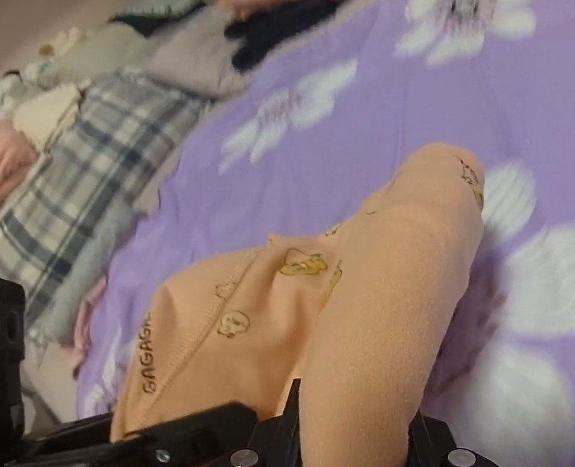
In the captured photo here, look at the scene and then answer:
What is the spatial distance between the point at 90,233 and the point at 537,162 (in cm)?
77.1

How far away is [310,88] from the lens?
1.911ft

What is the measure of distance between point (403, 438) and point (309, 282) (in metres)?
0.090

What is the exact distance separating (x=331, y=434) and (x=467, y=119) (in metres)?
0.318

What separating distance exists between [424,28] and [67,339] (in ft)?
2.267

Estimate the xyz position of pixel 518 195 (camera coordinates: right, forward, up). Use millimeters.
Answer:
(155, 215, 32)

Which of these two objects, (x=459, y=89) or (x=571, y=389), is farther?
(x=459, y=89)

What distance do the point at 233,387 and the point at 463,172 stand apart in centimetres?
14.5

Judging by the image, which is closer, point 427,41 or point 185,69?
point 427,41

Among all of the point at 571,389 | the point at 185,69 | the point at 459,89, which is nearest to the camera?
the point at 571,389

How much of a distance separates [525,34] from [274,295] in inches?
18.36

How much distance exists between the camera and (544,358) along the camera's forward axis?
139 millimetres

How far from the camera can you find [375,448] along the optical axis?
3.05 inches

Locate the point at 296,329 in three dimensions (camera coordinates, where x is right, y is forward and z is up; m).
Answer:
(0.003, 0.151, -0.040)

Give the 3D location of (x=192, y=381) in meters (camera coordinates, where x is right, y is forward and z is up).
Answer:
(-0.040, 0.134, -0.057)

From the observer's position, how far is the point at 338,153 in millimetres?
389

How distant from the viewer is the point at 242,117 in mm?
673

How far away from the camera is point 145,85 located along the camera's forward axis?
90.4cm

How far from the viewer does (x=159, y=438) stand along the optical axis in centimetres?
10.5

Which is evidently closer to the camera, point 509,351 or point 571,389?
point 571,389

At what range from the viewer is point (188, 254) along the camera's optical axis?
1.414 feet

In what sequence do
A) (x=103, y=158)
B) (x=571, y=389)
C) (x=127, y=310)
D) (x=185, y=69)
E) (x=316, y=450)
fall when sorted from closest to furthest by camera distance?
(x=316, y=450), (x=571, y=389), (x=127, y=310), (x=103, y=158), (x=185, y=69)

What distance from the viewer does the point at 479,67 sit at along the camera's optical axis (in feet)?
1.177
